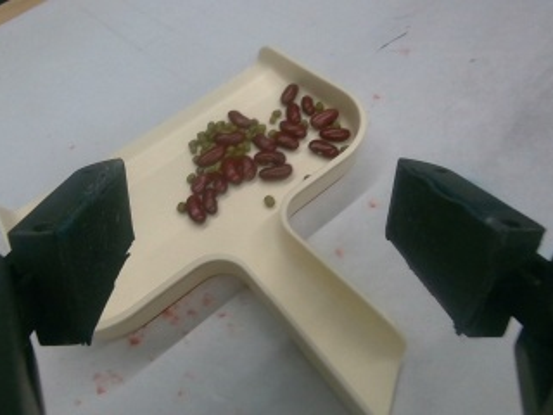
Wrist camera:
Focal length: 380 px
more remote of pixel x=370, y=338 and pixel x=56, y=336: pixel x=370, y=338
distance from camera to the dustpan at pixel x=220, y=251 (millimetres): 166
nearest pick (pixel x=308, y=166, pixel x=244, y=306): pixel x=244, y=306
